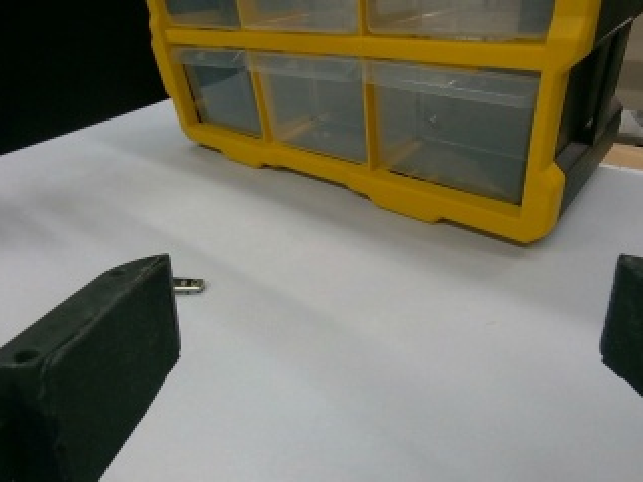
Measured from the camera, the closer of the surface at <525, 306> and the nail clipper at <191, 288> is the surface at <525, 306>.
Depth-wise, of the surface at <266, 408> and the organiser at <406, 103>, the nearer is the surface at <266, 408>.
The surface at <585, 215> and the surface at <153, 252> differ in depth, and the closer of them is the surface at <585, 215>.
